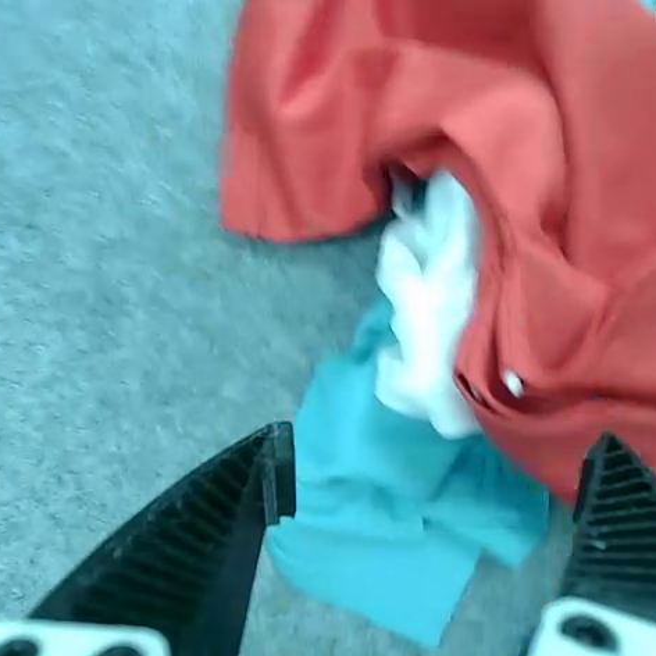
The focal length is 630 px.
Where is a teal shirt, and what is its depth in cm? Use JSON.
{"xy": [410, 528], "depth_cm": 26.6}
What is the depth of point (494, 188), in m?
0.205
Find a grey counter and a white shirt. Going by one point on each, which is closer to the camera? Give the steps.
Grey counter: at (50, 278), depth: about 27.1 cm
White shirt: at (431, 307), depth: about 21.6 cm
Compare the depths: 21.6 < 27.1
Answer: white shirt
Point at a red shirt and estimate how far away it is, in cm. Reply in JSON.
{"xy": [563, 209], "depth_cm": 21.8}
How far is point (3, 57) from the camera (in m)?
0.265
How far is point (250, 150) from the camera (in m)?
0.269
